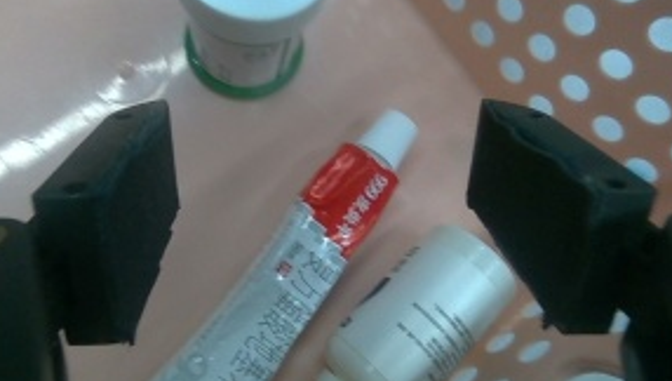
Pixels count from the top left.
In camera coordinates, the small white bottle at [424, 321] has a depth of 13.6cm.
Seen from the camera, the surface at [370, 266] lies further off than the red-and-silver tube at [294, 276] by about 2.3cm.
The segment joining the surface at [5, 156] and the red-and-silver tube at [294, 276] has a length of 9.5cm.
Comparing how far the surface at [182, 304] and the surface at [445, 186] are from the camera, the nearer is the surface at [182, 304].
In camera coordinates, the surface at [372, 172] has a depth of 15.1cm.
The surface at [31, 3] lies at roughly 15.6cm from the camera.
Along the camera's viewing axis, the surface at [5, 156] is 14.6cm out.
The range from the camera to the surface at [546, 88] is 15.9cm.
